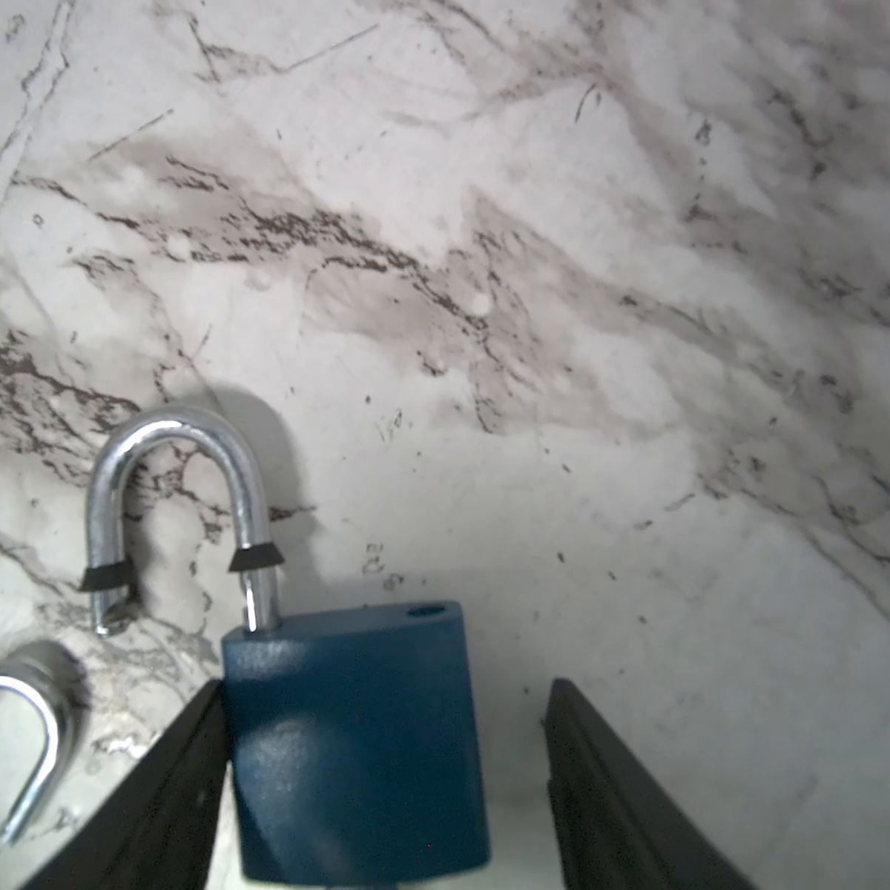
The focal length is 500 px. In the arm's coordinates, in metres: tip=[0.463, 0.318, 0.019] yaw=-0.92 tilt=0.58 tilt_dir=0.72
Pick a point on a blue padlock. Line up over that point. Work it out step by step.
Blue padlock: at (357, 732)
Going straight down, the gripper lands at: (388, 711)
Error right in the image ≈ -0.005 m
Error up in the image ≈ 0.001 m
Image right, in the arm's axes = (cos(yaw), sin(yaw)) = (cos(-0.92), sin(-0.92)) = (0.606, -0.796)
Image up, in the arm's axes = (-sin(yaw), cos(yaw)) = (0.796, 0.606)
Move = error right · image right + error up · image up = -0.005 · (0.606, -0.796) + 0.001 · (0.796, 0.606) = (-0.002, 0.005) m
New position = tip + move = (0.463, 0.318) + (-0.002, 0.005) = (0.461, 0.323) m
Distance to move = √((-0.002)² + 0.005²) = 0.005 m
Lined up before moving (within 0.02 m)? 0.005 < 0.02, so yes
